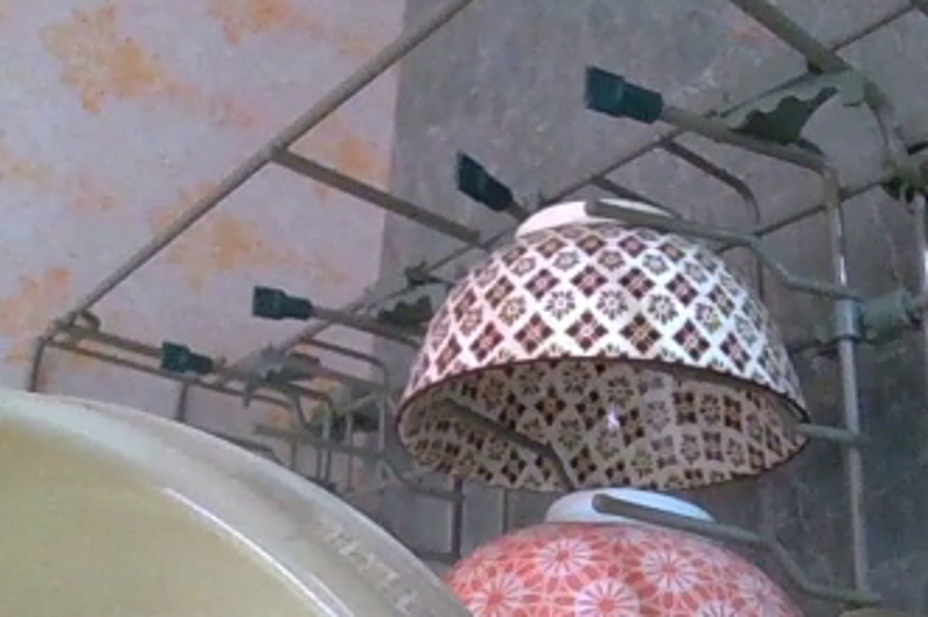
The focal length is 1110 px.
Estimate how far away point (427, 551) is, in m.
0.517
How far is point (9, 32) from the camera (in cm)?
51.1
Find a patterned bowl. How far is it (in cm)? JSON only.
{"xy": [604, 343], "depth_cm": 25.5}
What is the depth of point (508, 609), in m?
0.243
